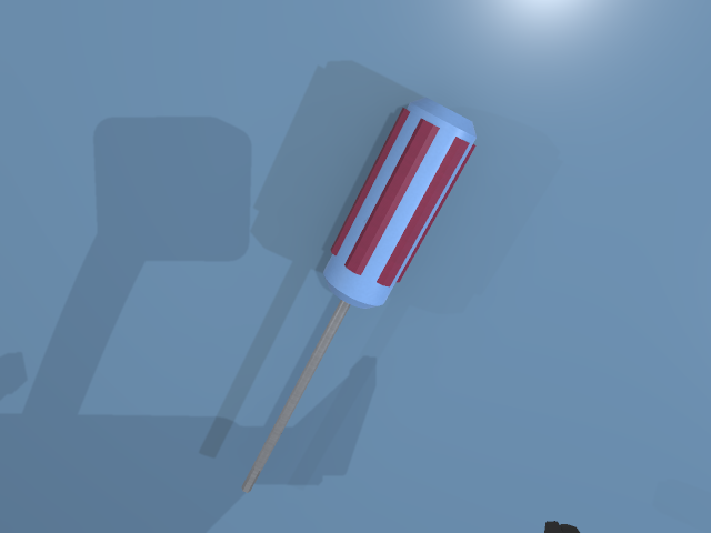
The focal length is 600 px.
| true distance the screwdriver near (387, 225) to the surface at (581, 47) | 3 in. |
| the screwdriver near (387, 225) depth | 6 in. |
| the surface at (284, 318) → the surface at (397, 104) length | 3 in. |
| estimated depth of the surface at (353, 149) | 7 in. |
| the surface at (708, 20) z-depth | 6 in. |
